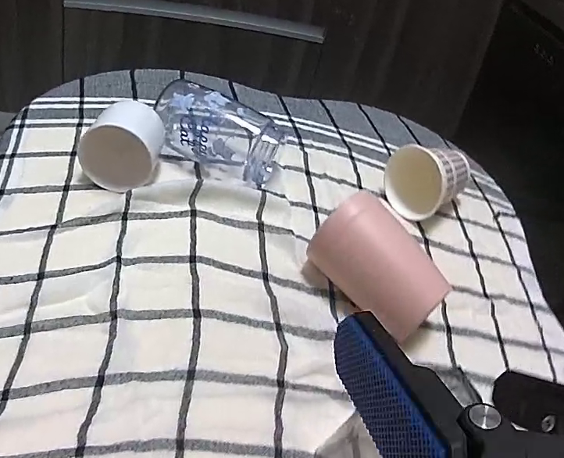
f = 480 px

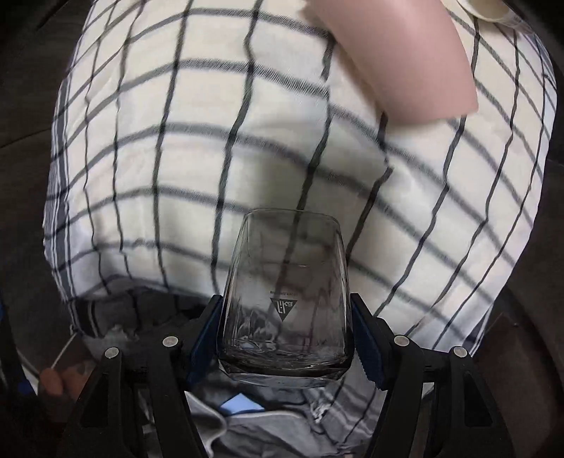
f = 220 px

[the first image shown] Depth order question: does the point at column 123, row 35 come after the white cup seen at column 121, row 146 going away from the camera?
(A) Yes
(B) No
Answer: (A) Yes
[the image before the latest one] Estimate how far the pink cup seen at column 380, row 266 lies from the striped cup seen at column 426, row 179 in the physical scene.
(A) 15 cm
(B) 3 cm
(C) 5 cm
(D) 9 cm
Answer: (A) 15 cm
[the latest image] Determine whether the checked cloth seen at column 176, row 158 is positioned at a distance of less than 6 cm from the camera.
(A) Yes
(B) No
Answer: (B) No
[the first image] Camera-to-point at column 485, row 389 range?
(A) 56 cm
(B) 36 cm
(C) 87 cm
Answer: (B) 36 cm
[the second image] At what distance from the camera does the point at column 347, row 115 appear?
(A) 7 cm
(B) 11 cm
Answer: (B) 11 cm
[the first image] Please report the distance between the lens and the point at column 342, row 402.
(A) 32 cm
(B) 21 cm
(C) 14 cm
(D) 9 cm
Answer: (A) 32 cm
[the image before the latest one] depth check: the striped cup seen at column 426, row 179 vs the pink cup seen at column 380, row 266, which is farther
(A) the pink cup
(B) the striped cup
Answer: (B) the striped cup
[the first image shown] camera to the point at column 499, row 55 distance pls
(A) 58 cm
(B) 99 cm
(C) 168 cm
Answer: (B) 99 cm
